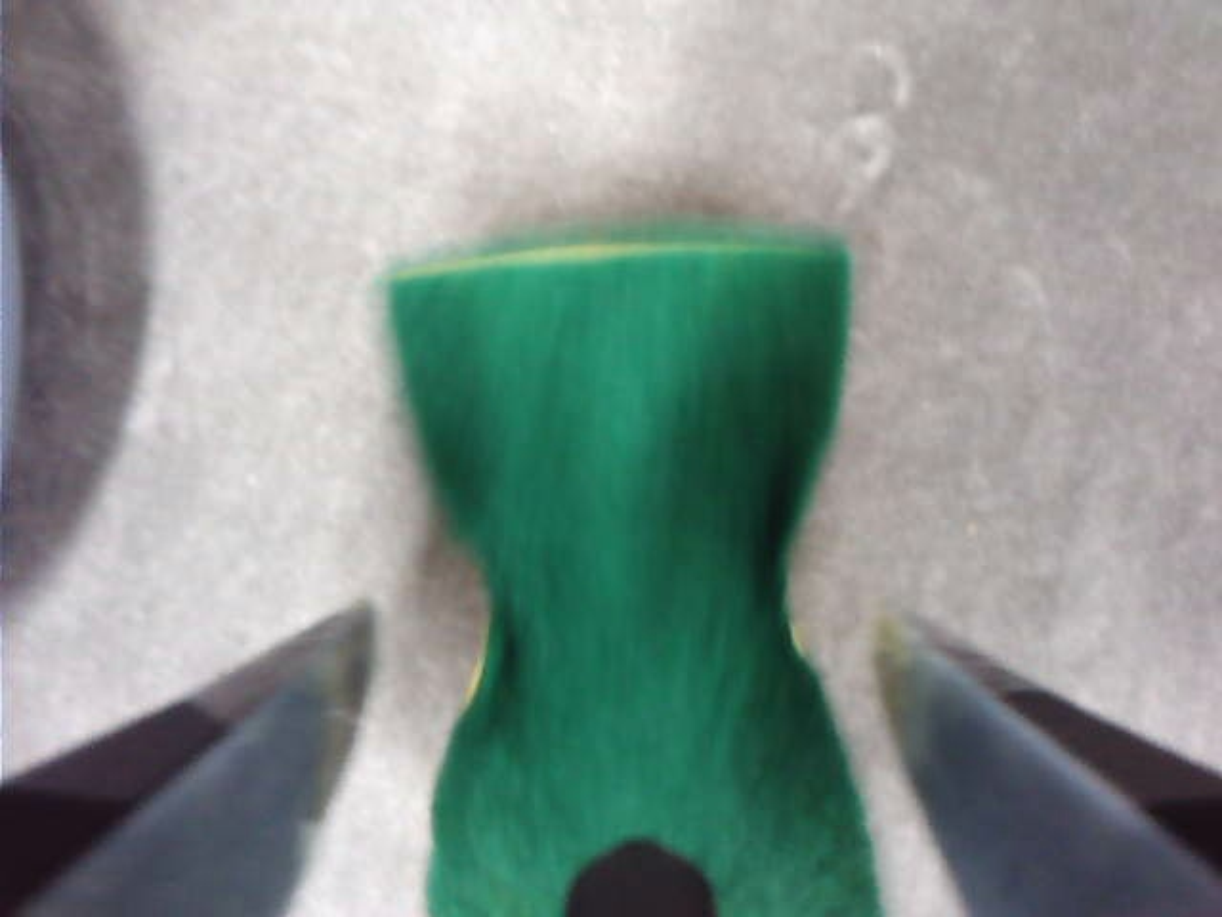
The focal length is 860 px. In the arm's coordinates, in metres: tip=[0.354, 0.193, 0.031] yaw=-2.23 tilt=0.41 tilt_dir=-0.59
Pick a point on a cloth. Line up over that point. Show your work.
Cloth: at (631, 610)
Spot straight below the gripper: (625, 622)
Gap right in the image ≈ 0.001 m
Gap up in the image ≈ 0.004 m
Image right, in the arm's axes = (cos(yaw), sin(yaw)) = (cos(-2.23), sin(-2.23)) = (-0.612, -0.790)
Image up, in the arm's axes = (-sin(yaw), cos(yaw)) = (0.790, -0.612)
Move = gap right × image right + gap up × image up = 0.001 × (-0.612, -0.790) + 0.004 × (0.790, -0.612) = (0.003, -0.003) m
New position = tip + move = (0.354, 0.193) + (0.003, -0.003) = (0.357, 0.190) m
Length of the move = √(0.003² + (-0.003)²) = 0.004 m
Lined up to begin with (within 0.02 m)? 0.004 < 0.02, so yes
